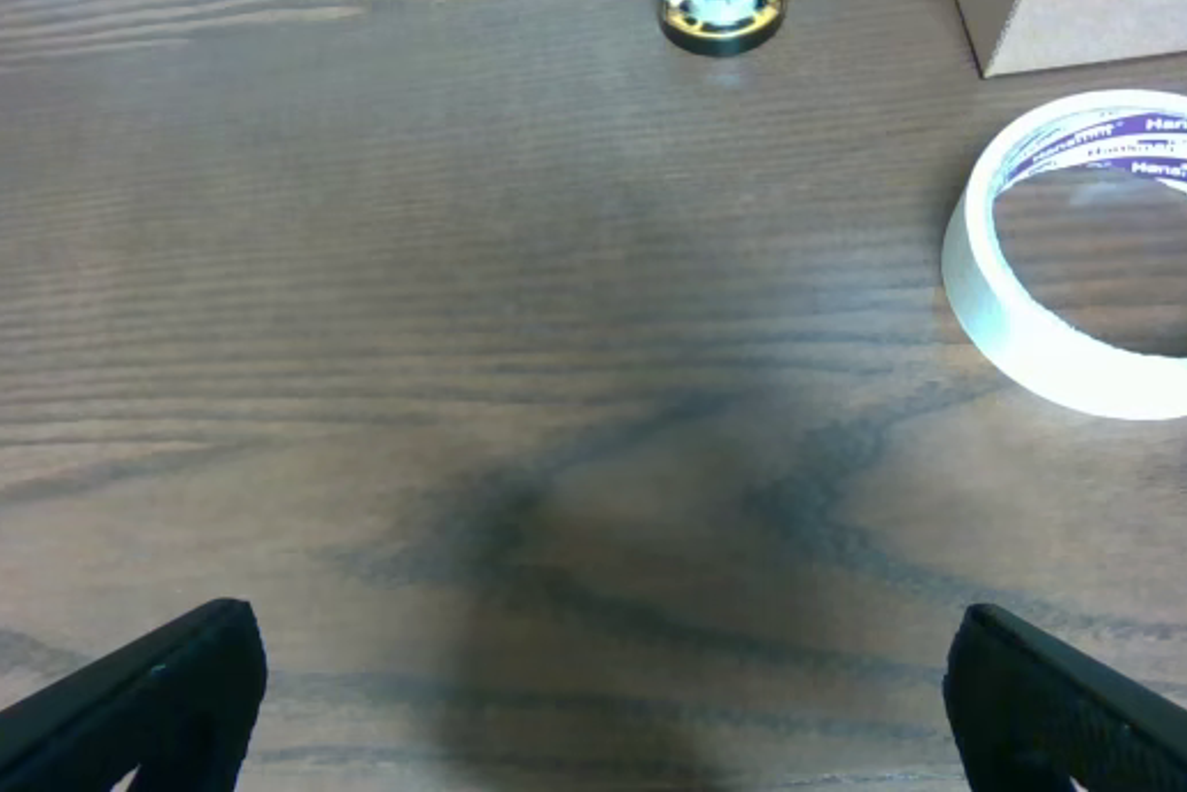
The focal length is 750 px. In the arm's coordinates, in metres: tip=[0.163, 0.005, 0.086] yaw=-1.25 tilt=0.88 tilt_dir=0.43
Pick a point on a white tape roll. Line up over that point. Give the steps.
White tape roll: pixel (1181, 141)
Spot straight below the gripper: (646, 676)
Gap right in the image ≈ 0.154 m
Gap up in the image ≈ 0.139 m
Image right, in the arm's axes = (cos(yaw), sin(yaw)) = (cos(-1.25), sin(-1.25)) = (0.315, -0.949)
Image up, in the arm's axes = (-sin(yaw), cos(yaw)) = (0.949, 0.315)
Move = gap right × image right + gap up × image up = 0.154 × (0.315, -0.949) + 0.139 × (0.949, 0.315) = (0.180, -0.102) m
New position = tip + move = (0.163, 0.005) + (0.180, -0.102) = (0.343, -0.097) m
Distance to move = √(0.180² + (-0.102)²) = 0.207 m
Lined up before moving (within 0.02 m)? 0.207 ≥ 0.02, so no
